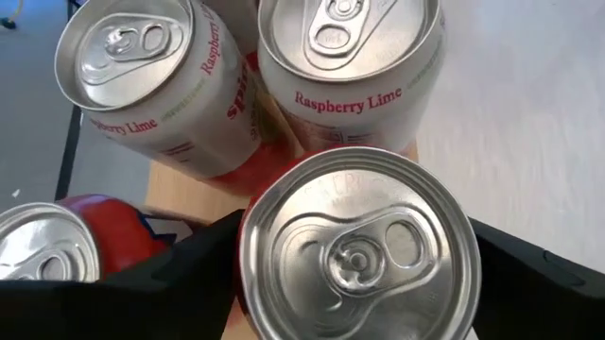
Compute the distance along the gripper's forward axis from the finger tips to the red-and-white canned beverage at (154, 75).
9 millimeters
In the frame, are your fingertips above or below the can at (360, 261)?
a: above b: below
a
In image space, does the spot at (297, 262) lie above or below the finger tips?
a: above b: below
b
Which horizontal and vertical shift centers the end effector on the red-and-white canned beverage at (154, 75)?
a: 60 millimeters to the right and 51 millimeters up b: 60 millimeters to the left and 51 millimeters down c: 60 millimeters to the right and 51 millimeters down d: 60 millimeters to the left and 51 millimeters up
d
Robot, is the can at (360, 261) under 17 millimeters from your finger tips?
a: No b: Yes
a
